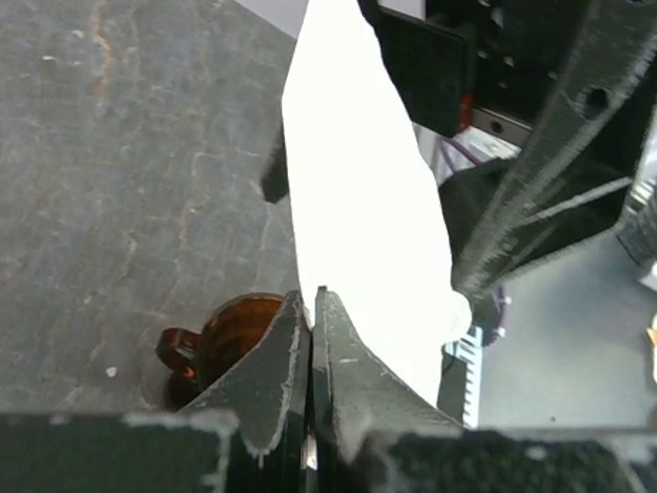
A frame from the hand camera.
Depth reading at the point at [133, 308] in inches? 17.8 inches
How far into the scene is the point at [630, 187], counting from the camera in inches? 8.3 inches
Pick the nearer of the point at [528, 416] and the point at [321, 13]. The point at [321, 13]
